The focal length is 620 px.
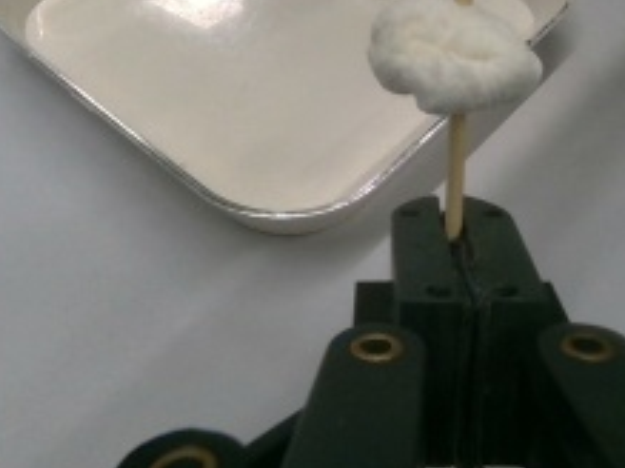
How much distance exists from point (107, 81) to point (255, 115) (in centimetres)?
4.8

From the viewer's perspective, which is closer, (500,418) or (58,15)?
(500,418)

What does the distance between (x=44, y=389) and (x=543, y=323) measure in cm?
11.3

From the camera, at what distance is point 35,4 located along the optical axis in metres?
0.21

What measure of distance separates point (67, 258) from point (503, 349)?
12.1 cm

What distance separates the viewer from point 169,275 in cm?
16.0

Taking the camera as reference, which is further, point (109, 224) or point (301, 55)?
point (301, 55)

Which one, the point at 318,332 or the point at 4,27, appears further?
the point at 4,27

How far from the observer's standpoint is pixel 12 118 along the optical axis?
0.19m

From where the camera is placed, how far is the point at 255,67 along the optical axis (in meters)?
0.20

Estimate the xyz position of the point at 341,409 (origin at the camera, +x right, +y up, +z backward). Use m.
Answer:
(0.003, -0.018, -0.063)

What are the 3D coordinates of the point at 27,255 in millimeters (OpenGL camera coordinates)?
(-71, -5, -164)

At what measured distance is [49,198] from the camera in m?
0.17

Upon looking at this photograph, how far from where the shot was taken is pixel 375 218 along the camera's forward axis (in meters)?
0.17

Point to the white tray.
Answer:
(138,132)

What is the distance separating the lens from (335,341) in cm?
7.5

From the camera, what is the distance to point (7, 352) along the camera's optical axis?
5.91 inches

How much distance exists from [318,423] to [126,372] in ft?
0.31
